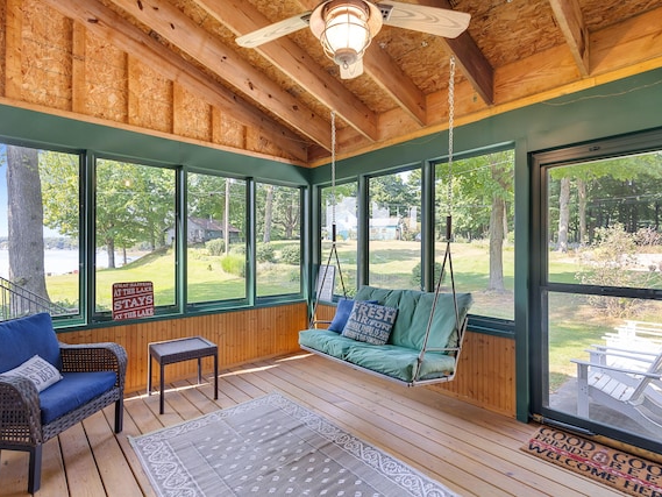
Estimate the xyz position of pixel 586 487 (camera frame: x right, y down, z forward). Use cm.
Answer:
(155, 144, 217)

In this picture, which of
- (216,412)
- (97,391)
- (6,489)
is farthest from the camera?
(216,412)

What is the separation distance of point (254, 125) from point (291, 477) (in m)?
3.88

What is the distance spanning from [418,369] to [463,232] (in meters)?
1.61

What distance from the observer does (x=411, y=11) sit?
5.58 ft

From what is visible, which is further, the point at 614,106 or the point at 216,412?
the point at 216,412

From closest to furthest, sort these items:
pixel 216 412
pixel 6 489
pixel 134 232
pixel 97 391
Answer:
pixel 6 489 → pixel 97 391 → pixel 216 412 → pixel 134 232

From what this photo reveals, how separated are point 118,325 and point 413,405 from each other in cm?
300

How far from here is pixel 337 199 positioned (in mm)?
4899

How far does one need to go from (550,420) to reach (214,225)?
390 cm

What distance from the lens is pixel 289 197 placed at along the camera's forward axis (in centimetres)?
514

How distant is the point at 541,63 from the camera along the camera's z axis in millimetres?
2920

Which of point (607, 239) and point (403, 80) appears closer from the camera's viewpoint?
point (607, 239)

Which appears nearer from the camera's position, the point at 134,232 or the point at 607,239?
the point at 607,239

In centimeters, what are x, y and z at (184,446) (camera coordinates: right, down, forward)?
(-106, 143, 257)

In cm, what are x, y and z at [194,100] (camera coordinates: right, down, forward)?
(-159, -172, 415)

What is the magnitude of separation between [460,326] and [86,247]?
11.7 feet

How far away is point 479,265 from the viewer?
136 inches

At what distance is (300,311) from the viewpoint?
5106 mm

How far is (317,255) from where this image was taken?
5.19 m

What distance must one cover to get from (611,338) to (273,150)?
4.14 meters

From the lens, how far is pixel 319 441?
265cm

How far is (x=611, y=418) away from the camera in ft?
8.73
